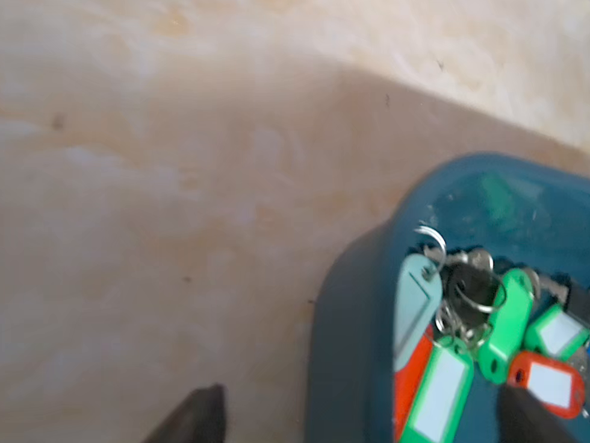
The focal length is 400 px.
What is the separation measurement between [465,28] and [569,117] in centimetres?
9.9

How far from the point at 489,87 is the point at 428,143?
0.216 feet

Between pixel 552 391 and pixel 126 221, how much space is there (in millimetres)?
194

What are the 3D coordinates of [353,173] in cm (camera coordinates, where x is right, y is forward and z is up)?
(2.6, 17.2, 1.9)

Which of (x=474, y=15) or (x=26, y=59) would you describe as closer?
(x=26, y=59)

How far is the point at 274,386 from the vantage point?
144 mm

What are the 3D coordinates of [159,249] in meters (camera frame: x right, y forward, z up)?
(-0.041, 0.139, -0.008)

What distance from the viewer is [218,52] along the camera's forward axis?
6.25 inches

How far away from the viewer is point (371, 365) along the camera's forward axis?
86mm

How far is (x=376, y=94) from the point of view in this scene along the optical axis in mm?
185

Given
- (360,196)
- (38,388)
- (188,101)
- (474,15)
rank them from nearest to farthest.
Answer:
(38,388), (188,101), (360,196), (474,15)

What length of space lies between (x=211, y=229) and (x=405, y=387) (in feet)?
0.299

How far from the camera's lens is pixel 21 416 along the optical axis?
0.120 metres

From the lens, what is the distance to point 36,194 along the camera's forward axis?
12.9cm

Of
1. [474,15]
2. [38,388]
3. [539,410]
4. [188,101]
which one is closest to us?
[539,410]

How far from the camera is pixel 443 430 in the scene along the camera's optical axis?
0.158 m

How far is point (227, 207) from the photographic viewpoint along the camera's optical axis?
5.87 inches

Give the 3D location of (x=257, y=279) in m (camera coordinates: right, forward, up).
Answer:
(-0.012, 0.148, -0.018)

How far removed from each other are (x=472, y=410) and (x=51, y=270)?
0.161 metres

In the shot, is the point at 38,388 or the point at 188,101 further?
the point at 188,101

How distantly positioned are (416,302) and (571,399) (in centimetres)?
10.0

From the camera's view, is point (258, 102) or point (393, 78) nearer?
point (258, 102)

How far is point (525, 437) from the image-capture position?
0.083 metres
